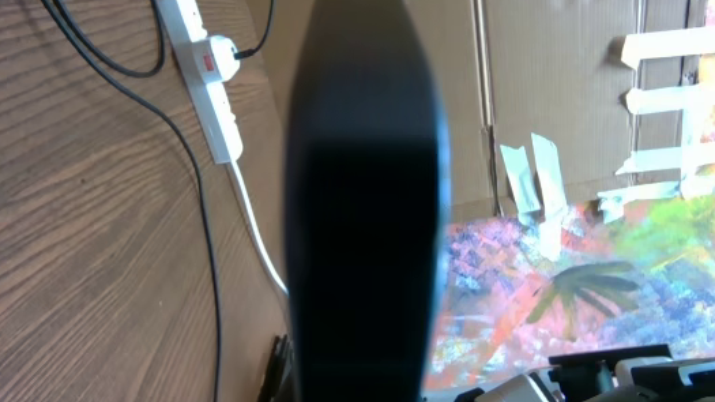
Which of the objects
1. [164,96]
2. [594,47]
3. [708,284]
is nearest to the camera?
[164,96]

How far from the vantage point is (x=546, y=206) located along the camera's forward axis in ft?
3.416

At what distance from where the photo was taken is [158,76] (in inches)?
18.36

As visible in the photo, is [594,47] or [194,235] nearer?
[194,235]

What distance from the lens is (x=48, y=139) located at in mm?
299

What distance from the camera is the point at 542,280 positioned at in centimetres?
113.2

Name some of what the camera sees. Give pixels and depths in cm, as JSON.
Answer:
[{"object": "multicoloured painted sheet", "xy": [574, 288], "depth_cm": 114.0}, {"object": "plain brown cardboard panel", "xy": [560, 42], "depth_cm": 89.4}]

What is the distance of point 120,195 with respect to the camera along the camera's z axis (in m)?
0.366

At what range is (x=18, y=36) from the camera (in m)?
0.290

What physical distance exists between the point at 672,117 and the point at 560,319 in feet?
1.856

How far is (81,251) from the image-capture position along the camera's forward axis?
1.021 feet

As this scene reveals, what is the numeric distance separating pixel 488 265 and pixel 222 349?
785mm

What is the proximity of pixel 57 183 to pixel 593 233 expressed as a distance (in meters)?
1.103

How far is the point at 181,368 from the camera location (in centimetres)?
40.9

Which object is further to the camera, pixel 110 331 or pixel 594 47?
pixel 594 47

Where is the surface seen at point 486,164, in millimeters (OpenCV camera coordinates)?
(293, -83, 1003)

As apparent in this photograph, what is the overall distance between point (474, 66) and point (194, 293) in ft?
2.367

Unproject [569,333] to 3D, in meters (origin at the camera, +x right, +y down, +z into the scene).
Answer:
(0.581, 0.362, 1.201)
